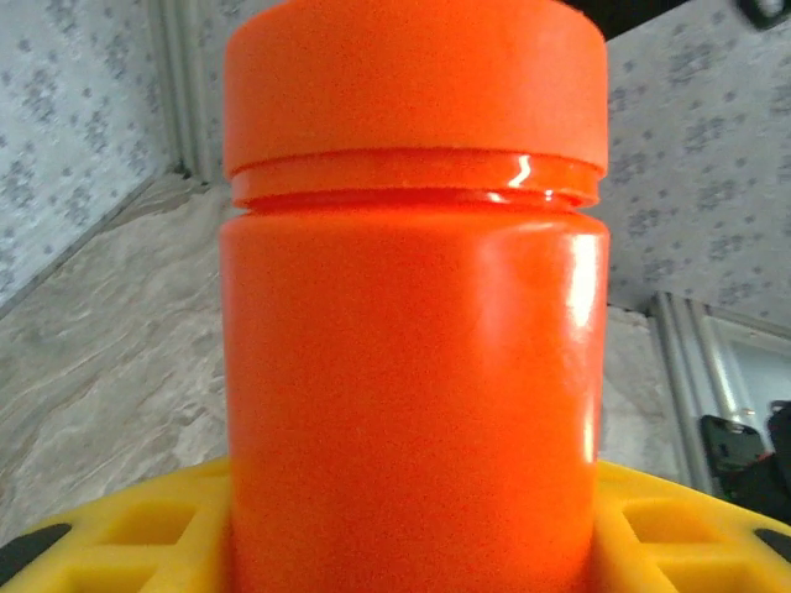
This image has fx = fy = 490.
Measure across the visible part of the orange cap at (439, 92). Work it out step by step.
Real size ≈ 4.3 cm
Opposite edges: (225, 104), (605, 83)
Apparent size = √((605 − 225)² + (104 − 83)²) = 381 px
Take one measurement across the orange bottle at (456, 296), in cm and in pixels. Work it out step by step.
Real size ≈ 4.5 cm
Opposite edges: (224, 296), (604, 296)
Apparent size = 604 − 224 = 380 px
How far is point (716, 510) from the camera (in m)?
0.064
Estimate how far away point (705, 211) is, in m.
0.624
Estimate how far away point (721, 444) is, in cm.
53.0
